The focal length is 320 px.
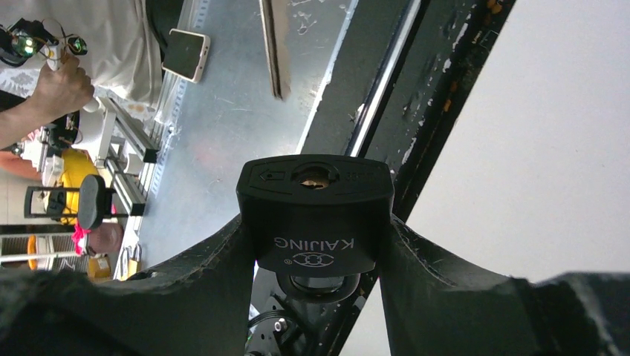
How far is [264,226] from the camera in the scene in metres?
0.118

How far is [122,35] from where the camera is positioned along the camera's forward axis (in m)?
0.858

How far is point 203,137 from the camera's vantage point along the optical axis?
515mm

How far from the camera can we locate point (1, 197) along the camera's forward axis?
10.260 ft

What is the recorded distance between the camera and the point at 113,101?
0.869 meters

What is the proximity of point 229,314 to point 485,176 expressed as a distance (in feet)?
0.660

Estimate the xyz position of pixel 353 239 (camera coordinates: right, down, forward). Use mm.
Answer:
(13, 23, 118)

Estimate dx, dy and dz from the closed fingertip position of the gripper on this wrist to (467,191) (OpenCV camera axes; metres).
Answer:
(0.111, -0.008, 0.085)

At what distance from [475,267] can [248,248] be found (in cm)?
7.8

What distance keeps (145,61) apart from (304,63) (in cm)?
72.4

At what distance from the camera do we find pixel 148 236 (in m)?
0.639

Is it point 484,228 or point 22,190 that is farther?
point 22,190

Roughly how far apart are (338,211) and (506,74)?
19.0 centimetres

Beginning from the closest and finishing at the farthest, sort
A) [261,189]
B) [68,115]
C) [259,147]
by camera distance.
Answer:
[261,189], [259,147], [68,115]

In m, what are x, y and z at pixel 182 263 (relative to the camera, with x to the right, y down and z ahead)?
(-0.037, 0.024, 0.088)

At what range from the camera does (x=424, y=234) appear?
254 mm

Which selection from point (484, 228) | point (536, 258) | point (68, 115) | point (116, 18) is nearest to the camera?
point (536, 258)

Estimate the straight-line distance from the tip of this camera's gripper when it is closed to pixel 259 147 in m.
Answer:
0.274

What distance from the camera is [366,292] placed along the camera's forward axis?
0.948 feet

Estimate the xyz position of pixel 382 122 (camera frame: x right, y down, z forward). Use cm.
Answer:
(5.8, -5.1, 28.7)

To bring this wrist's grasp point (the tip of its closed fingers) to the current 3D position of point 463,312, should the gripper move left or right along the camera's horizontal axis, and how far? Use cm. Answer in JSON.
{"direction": "right", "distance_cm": 2.7}

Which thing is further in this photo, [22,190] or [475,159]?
[22,190]

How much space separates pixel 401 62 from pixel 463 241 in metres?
0.159

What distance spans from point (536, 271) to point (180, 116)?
0.569 meters

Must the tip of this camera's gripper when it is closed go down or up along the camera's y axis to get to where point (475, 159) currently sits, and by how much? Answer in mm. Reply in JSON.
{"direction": "up", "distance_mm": 32}

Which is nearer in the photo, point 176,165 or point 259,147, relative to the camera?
point 259,147

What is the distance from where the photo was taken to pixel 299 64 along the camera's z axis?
36.7cm
